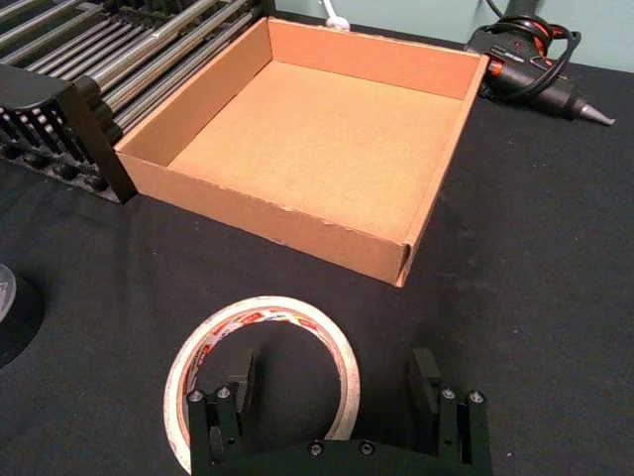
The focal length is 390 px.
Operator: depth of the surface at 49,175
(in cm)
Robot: 29.0
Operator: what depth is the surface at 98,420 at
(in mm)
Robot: 187
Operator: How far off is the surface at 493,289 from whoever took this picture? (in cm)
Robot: 21.8
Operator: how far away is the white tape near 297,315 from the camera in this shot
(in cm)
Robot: 21.0
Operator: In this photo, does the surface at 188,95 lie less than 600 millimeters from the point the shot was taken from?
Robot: Yep.
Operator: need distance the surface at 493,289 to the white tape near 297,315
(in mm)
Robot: 111
